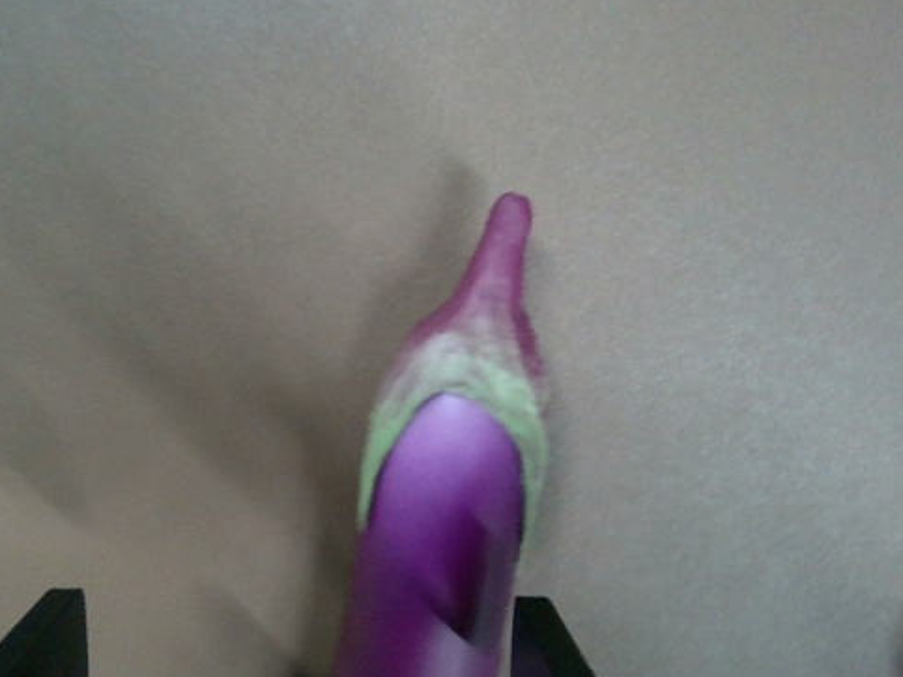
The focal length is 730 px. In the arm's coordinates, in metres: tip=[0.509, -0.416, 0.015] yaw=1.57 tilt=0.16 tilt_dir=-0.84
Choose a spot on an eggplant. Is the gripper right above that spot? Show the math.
Eggplant: pixel (434, 599)
Going straight down, the gripper lands at: (315, 591)
Gap right in the picture ≈ 0.030 m
Gap up in the picture ≈ 0.022 m
Picture right, in the arm's axes = (cos(yaw), sin(yaw)) = (cos(1.57), sin(1.57)) = (0.001, 1.000)
Picture up, in the arm's axes = (-sin(yaw), cos(yaw)) = (-1.000, 0.001)
Move = gap right * picture right + gap up * picture up = 0.030 * (0.001, 1.000) + 0.022 * (-1.000, 0.001) = (-0.022, 0.030) m
Target = tip + move = (0.509, -0.416) + (-0.022, 0.030) = (0.487, -0.386) m
Length of the move = sqrt((-0.022)^2 + 0.030^2) = 0.037 m
Lined up (within 0.02 m)? 0.037 >= 0.02, so no
